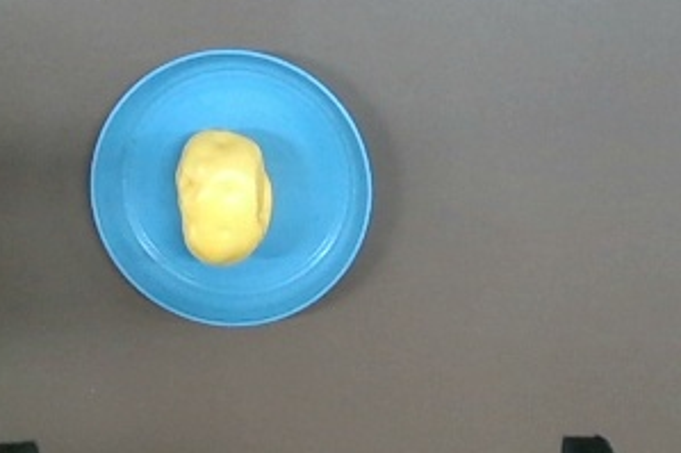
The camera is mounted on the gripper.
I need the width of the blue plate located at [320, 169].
19.8 centimetres.
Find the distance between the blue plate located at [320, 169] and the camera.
63.0 centimetres.
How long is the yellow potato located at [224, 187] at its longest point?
9.2 centimetres.
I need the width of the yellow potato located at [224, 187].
6.2 centimetres.
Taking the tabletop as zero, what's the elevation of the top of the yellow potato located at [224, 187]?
5.9 centimetres.
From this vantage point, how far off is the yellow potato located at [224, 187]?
58.3 centimetres.
